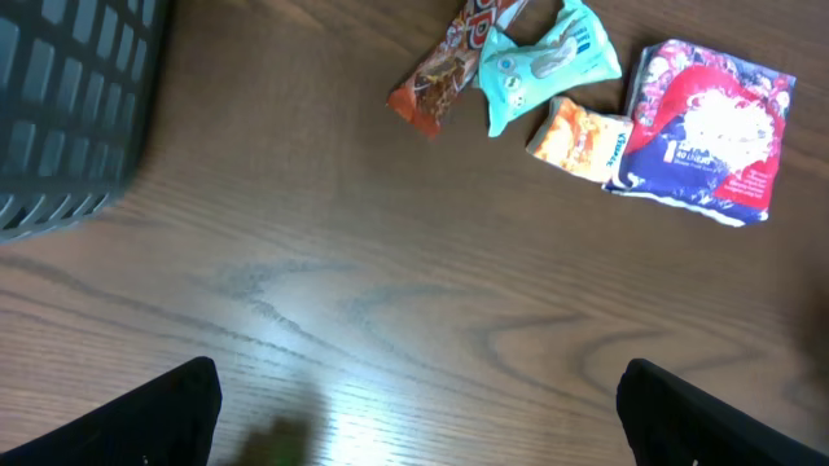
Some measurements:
1. For alignment with the teal packet seen at (x=525, y=73), what lateral step should the arm take? Tell me briefly.
8.2 cm to the right, roughly.
2. how far up or down should you move the gripper, in its own frame, to line up on the teal packet seen at (x=525, y=73)? Tell me briefly.
You need 4.2 cm up.
3. Distance the end effector must still advance to draw even with the teal packet seen at (x=525, y=73)? Tell me briefly.
Approximately 26.9 cm.
